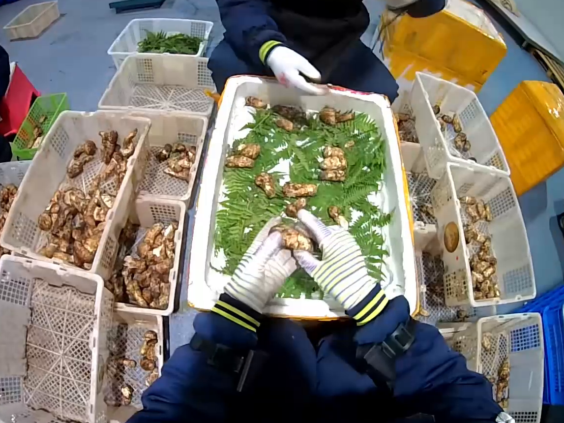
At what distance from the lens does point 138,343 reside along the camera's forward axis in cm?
82.9

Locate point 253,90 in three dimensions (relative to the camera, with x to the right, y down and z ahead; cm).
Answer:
(-7.4, -32.3, 75.8)

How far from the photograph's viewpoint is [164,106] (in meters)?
1.237

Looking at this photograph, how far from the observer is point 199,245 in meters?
0.539

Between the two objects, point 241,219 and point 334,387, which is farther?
point 241,219

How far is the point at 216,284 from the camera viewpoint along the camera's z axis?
575 millimetres

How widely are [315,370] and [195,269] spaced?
11.80 inches

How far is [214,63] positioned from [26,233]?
0.784 metres

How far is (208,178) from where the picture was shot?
0.603 m

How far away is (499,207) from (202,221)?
110.0 centimetres

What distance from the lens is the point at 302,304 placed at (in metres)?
0.512

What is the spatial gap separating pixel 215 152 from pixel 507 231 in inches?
42.25

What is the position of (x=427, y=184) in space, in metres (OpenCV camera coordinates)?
(0.647, -0.125, 1.229)

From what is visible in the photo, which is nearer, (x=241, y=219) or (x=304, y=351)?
(x=304, y=351)

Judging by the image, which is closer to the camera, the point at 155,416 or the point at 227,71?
the point at 155,416

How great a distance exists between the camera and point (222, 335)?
15.63 inches

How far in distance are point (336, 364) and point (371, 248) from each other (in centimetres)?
28.8

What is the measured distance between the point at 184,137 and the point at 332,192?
2.394 feet

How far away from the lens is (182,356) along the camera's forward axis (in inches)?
14.60

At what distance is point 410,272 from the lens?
1.872 ft

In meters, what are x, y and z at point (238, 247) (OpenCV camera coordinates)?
(-0.094, 0.078, 0.638)

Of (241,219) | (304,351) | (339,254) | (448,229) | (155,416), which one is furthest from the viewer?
(448,229)

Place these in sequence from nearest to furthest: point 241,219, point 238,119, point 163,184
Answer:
point 241,219
point 238,119
point 163,184
